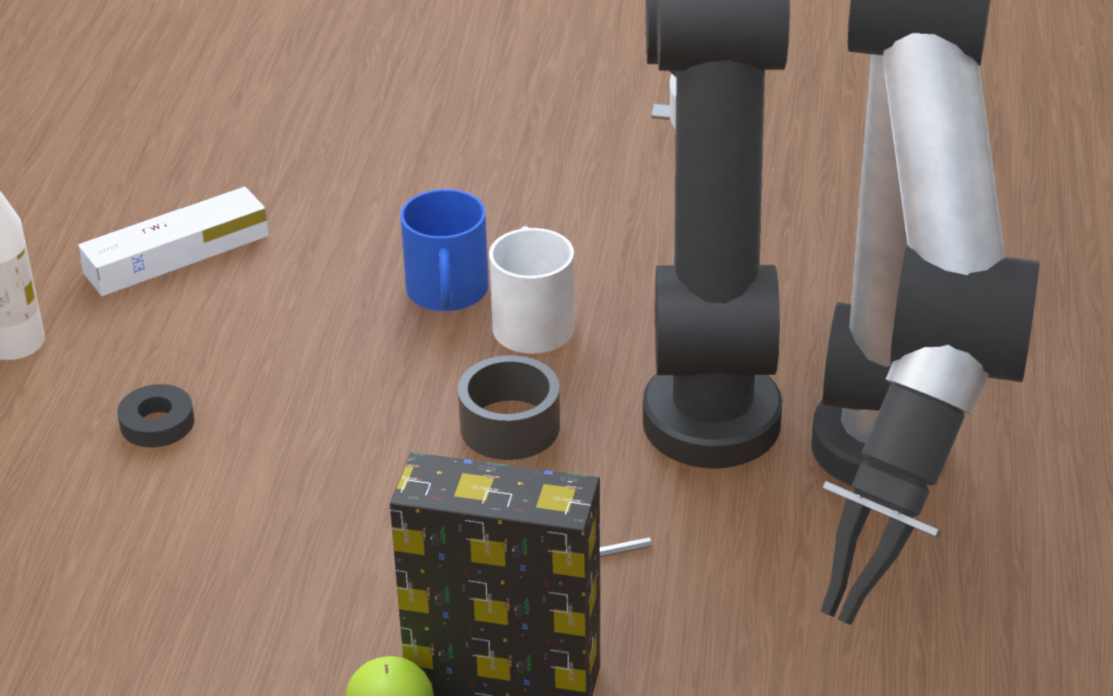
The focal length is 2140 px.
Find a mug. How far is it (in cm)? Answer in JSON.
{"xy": [444, 250], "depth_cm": 208.5}
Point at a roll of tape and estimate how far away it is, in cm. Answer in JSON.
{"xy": [159, 426], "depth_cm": 197.7}
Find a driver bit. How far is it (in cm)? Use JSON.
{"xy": [625, 547], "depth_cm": 186.1}
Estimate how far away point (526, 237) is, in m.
2.09
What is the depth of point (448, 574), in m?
1.64
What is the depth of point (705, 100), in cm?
180.3
